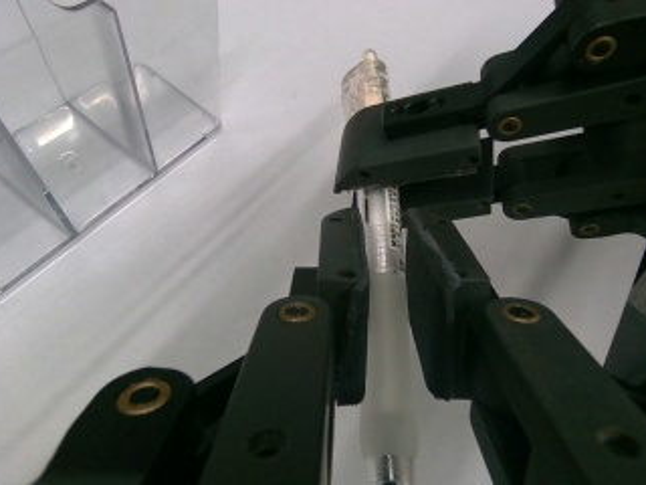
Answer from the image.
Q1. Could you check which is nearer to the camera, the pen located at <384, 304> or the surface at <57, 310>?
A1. The pen located at <384, 304>, it seems.

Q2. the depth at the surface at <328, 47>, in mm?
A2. Roughly 259mm.

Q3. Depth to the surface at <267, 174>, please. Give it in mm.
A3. It's about 211mm away.

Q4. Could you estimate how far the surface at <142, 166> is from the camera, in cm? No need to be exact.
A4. The camera is 19cm from the surface at <142, 166>.

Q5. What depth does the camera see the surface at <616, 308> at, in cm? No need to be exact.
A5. Maybe 21cm.

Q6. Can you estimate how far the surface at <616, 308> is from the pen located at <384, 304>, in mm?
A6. 182mm

